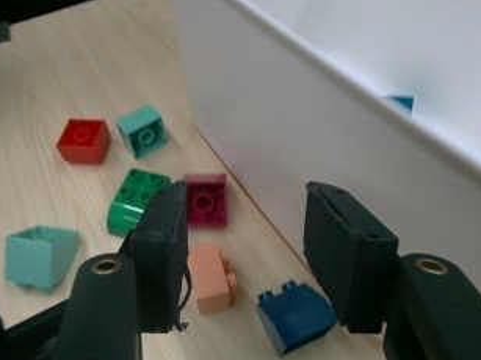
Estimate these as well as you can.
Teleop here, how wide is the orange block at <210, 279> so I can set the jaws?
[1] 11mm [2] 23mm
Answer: 2
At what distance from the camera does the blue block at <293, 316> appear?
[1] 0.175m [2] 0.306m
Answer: 1
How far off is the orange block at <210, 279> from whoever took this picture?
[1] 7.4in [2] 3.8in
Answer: 1
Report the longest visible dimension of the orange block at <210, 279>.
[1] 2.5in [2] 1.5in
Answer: 2
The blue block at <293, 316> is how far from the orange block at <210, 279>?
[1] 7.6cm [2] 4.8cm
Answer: 2
